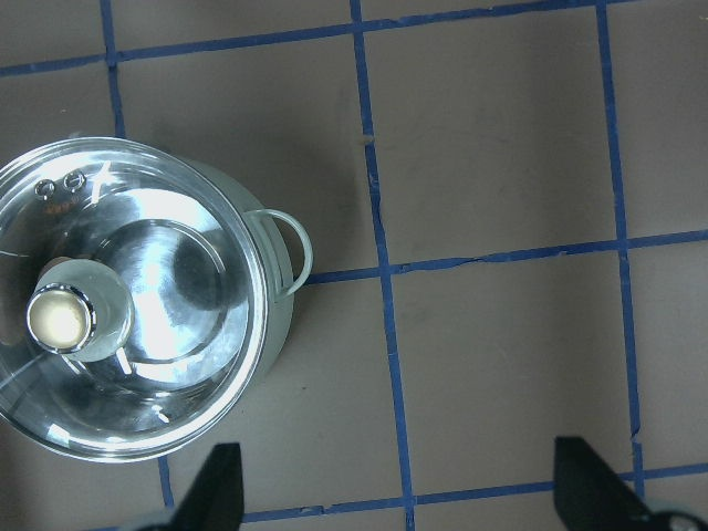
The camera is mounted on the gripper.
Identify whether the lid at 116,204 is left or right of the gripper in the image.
Left!
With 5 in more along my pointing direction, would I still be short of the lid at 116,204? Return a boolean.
True
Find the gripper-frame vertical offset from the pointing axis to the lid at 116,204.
Up 3.3 in
